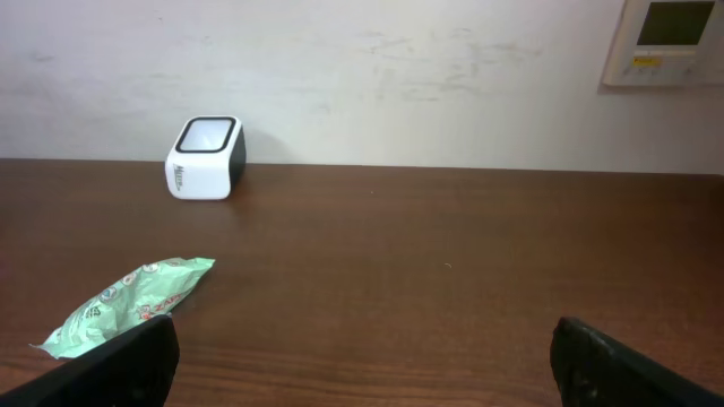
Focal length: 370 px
the green pack horizontal side vs hand:
Left.
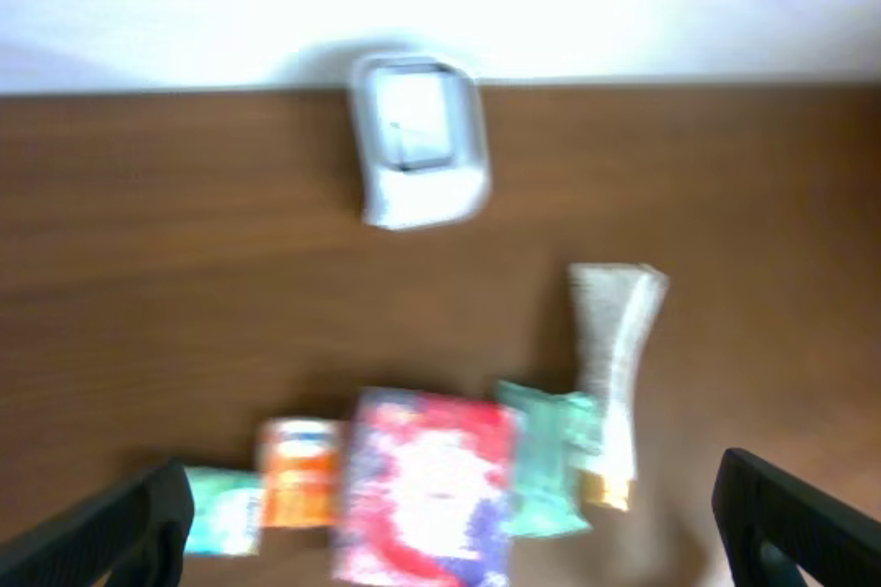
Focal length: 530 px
the green pack @ (558, 416) horizontal side vs hand:
Right.
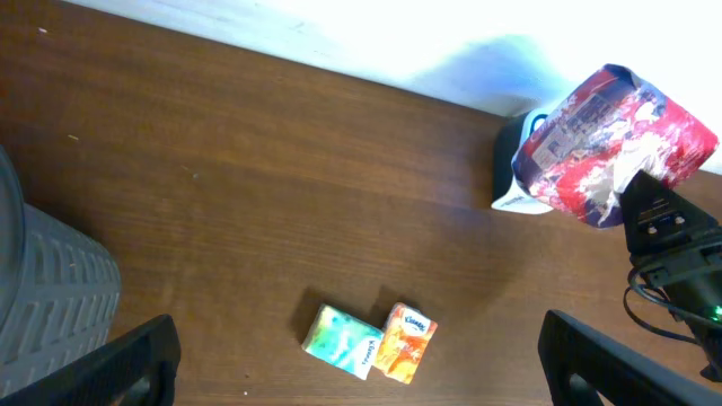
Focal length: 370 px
the grey bin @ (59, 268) horizontal side vs hand:
Left.
